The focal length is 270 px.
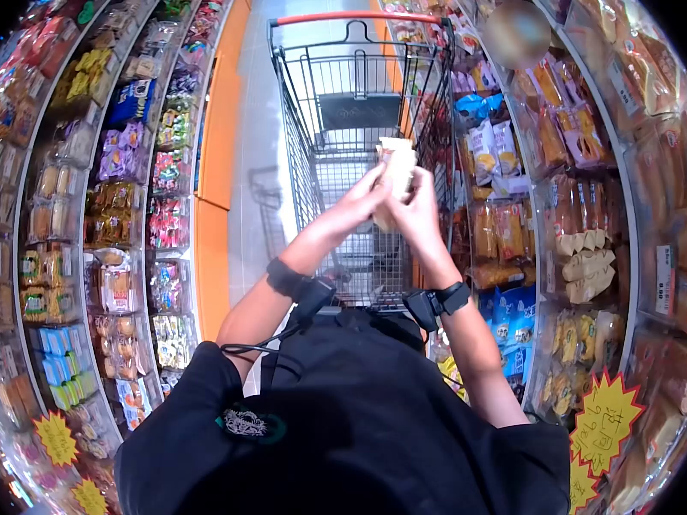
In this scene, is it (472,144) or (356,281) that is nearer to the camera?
(472,144)

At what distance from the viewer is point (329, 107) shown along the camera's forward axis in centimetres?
74.4

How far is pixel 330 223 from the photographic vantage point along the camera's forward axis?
345mm

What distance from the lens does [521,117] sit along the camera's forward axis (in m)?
0.430

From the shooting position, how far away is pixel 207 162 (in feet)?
3.805

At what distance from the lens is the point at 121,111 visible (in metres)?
0.632

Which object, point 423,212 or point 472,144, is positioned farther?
point 472,144

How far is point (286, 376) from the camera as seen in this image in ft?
1.100

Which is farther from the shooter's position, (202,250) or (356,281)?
(356,281)

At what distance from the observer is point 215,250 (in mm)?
1252

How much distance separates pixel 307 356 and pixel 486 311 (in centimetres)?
49.6

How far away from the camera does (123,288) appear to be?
0.697 m

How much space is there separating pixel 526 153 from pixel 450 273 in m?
0.384

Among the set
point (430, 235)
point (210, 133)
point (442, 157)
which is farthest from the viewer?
point (210, 133)

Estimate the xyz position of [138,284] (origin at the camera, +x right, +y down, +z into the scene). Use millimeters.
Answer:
(-775, 101, 778)

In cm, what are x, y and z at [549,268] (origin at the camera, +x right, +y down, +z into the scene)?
(40.3, 1.9, 40.0)

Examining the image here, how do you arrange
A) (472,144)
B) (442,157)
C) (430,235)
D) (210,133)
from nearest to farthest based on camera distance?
(430,235), (472,144), (442,157), (210,133)

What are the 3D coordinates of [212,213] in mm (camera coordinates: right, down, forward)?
(-681, -234, 1248)

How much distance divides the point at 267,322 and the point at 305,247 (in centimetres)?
11.7

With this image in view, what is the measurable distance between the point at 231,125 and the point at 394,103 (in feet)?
3.507

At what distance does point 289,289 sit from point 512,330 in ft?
1.778

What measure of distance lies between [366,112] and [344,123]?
0.283 feet

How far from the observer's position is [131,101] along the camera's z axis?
0.643 metres
